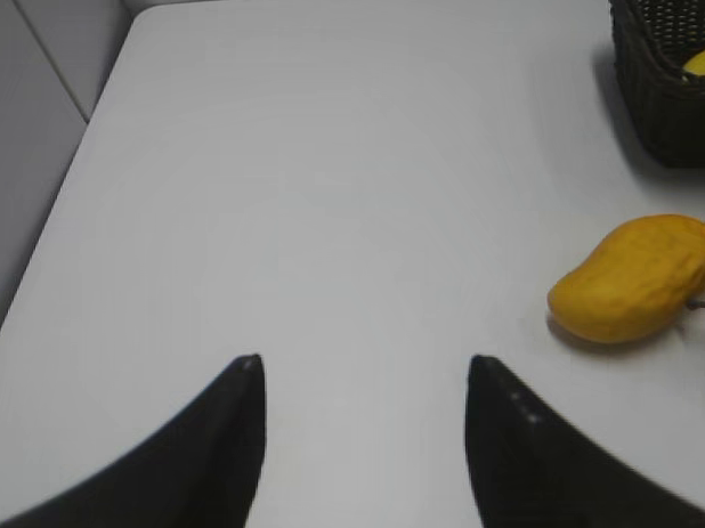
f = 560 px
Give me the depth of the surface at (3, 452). 0.361 m from the camera.
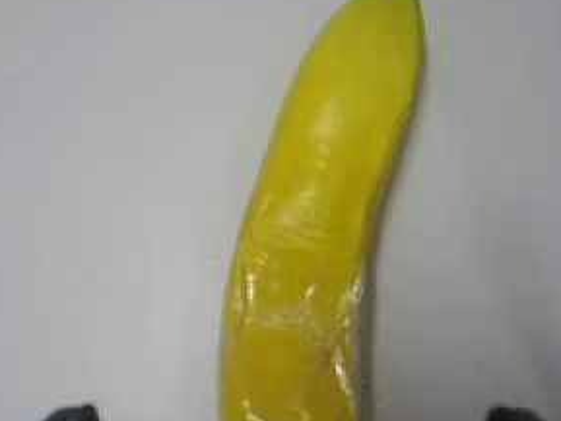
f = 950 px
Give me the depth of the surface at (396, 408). 0.261 m from the camera.
